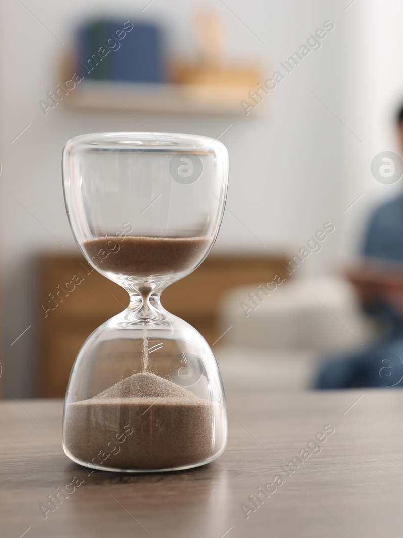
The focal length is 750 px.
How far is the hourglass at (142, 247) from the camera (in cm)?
56.3
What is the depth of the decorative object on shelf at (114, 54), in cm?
313.5
